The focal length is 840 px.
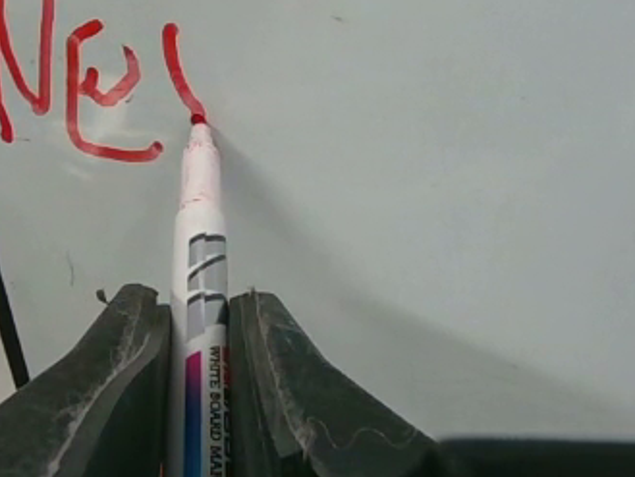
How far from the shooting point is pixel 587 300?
0.612 feet

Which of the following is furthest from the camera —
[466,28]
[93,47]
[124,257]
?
[124,257]

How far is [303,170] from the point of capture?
0.614ft

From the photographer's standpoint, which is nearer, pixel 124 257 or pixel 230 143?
pixel 230 143

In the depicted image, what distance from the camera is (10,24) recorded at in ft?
0.607

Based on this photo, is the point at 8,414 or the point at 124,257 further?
the point at 124,257

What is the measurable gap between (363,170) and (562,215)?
41 millimetres

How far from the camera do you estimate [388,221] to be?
0.188m

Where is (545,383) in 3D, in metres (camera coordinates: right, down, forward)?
(0.051, 0.033, 0.199)

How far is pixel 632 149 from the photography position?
168mm

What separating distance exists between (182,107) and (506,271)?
0.080 metres

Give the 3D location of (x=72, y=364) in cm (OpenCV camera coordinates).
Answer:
(-3.0, 1.5, 10.1)

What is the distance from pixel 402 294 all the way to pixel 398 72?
0.053 m

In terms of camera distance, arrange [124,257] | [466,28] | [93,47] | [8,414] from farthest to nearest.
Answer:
1. [124,257]
2. [93,47]
3. [466,28]
4. [8,414]

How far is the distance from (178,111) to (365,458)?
0.126 metres

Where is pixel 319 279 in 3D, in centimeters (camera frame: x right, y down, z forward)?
(0.0, 0.9, 20.1)

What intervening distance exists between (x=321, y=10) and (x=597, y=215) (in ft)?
0.227

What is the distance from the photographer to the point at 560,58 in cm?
16.2

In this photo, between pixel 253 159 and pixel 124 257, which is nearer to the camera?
pixel 253 159

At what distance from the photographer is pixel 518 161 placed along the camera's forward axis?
0.174m

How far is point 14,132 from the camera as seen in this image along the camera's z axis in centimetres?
20.1

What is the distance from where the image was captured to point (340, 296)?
0.661 feet

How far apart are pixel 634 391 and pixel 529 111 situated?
0.230 ft
